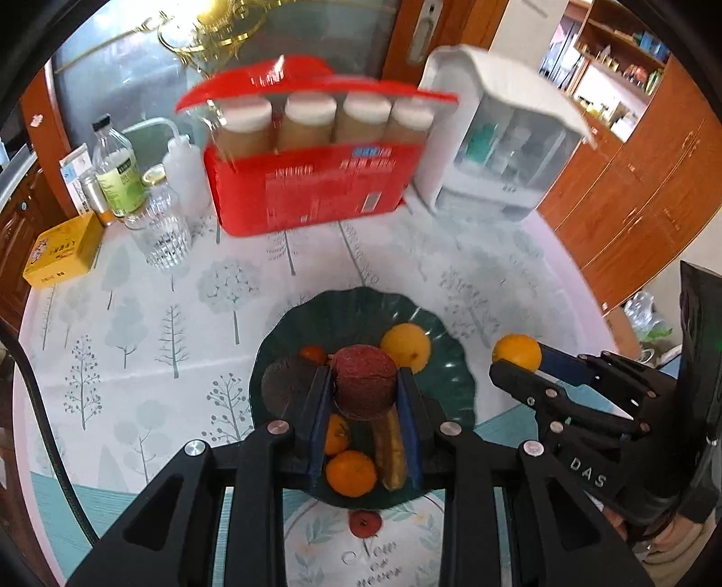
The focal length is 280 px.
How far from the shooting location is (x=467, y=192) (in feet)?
1.29

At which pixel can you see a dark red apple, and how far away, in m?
(364,386), 0.108 m

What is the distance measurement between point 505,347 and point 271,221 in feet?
1.05

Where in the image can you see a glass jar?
[163, 225]

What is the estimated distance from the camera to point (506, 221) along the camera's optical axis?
50.1 centimetres

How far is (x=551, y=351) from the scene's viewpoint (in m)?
0.16

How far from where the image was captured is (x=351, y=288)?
32.7 centimetres

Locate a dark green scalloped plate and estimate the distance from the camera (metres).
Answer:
(361, 311), 0.323 metres

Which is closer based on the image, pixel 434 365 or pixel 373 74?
pixel 434 365

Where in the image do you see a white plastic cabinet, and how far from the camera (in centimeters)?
(501, 148), 36.0 centimeters

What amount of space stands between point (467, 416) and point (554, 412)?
18.5cm

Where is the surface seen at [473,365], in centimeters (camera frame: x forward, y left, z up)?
(33.4, -14.7, -7.7)

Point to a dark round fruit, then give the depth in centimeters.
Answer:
[287,384], 22.3 centimeters

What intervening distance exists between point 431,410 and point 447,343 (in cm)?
24.5

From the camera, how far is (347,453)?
0.23 m

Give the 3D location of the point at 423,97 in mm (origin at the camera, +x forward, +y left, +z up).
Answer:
(262, -79, 255)

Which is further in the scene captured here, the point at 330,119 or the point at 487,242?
the point at 487,242

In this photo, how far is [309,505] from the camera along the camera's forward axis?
8.80 inches

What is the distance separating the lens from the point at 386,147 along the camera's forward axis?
29.7 cm

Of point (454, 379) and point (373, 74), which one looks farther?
point (373, 74)

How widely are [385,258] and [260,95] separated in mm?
273

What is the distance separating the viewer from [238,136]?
21.7cm

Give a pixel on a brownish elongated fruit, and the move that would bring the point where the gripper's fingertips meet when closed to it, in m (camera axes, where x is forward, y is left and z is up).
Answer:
[391, 447], offset (0.095, -0.029, -0.092)
